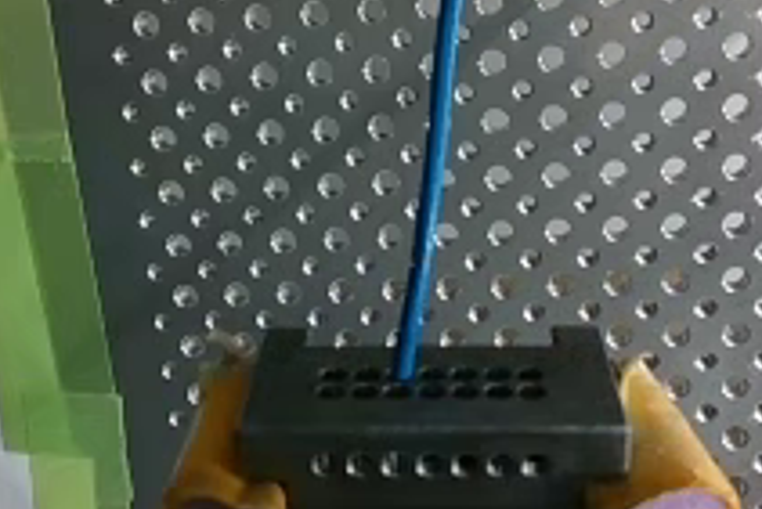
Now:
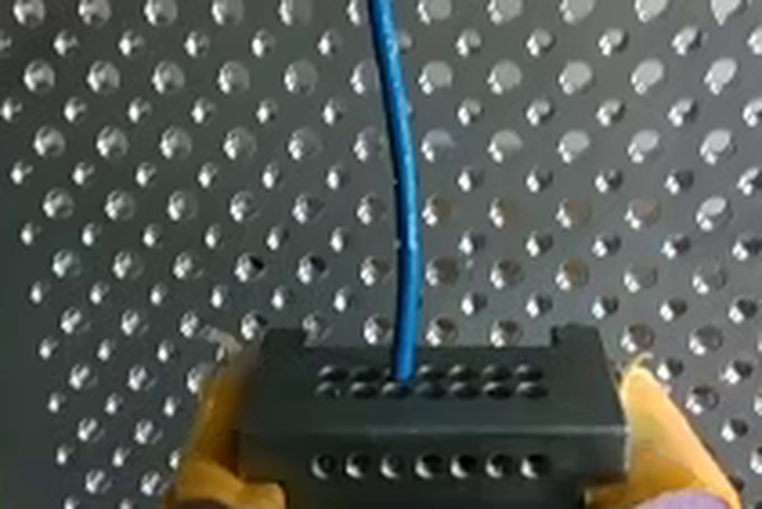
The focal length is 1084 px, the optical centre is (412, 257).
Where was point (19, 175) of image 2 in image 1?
[168, 372]
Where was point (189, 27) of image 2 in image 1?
[307, 254]
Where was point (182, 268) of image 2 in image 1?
hidden
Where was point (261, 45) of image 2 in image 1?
[365, 265]
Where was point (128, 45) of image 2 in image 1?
[257, 268]
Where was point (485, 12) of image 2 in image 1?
[545, 237]
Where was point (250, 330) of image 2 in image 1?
hidden
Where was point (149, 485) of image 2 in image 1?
out of view
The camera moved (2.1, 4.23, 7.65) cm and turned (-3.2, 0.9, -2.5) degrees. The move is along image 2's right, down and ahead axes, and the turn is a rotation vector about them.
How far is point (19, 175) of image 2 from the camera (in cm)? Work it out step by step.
Match in image 1: (168, 372)
Lens distortion: small
Without the rotation = (168, 372) rotated by (3.2, -0.9, 2.5) degrees = (148, 300)
Disparity in x = 148 − 19 = 129 px
Pixels from centre = 148 − 412 = -264 px
Depth = (focal length × move right − pixels from centre × move ahead) / disparity = (1084 × 2.1 − (-264) × 7.65) / 129 = (2276.4 − (-2019.6)) / 129 = 4296 / 129 = 33.3 cm
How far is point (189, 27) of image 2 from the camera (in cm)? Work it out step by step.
Match in image 1: (307, 254)
Lens distortion: small
Without the rotation = (307, 254) rotated by (3.2, -0.9, 2.5) degrees = (291, 188)
Disparity in y = 188 − 27 = 161 px
Pixels from centre = 188 − 257 = -69 px
Depth = (focal length × move down − pixels from centre × move ahead) / disparity = (1084 × 4.23 − (-69) × 7.65) / 161 = (4585.32 − (-527.85)) / 161 = 5113.17 / 161 = 31.8 cm
